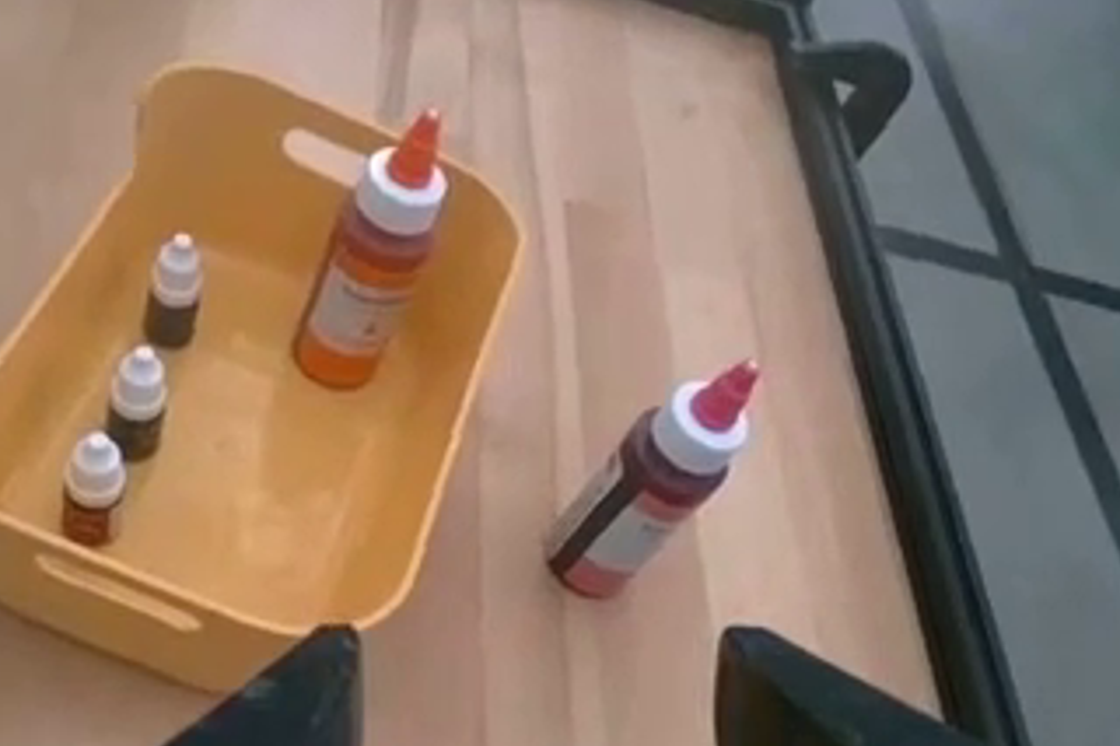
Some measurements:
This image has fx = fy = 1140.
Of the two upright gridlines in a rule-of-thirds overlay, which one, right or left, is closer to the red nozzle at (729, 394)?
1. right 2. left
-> 1
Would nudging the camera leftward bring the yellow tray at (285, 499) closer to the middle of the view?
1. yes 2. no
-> 1
